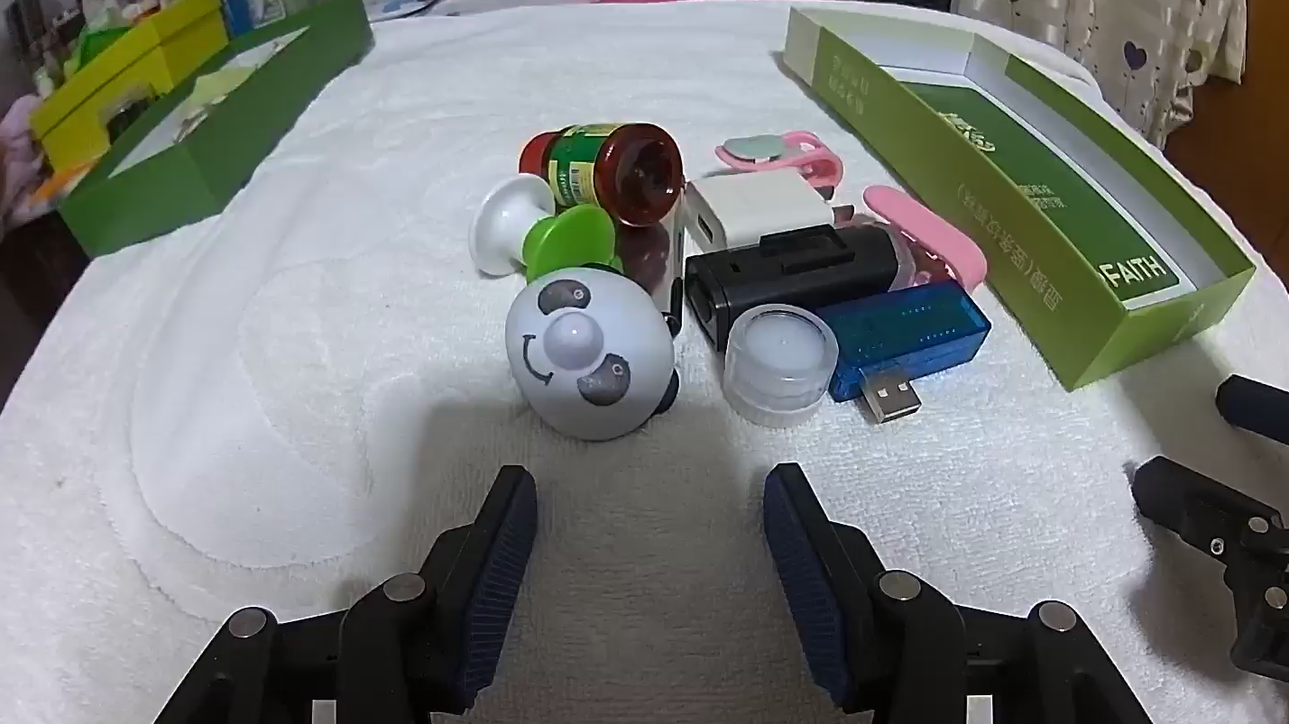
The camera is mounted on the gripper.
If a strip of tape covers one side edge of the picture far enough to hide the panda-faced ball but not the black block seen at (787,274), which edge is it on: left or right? Left.
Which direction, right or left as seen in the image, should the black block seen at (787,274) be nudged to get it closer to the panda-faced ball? Left.
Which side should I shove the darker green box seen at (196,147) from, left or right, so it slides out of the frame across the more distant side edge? Left.
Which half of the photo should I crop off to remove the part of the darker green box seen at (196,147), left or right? Left.
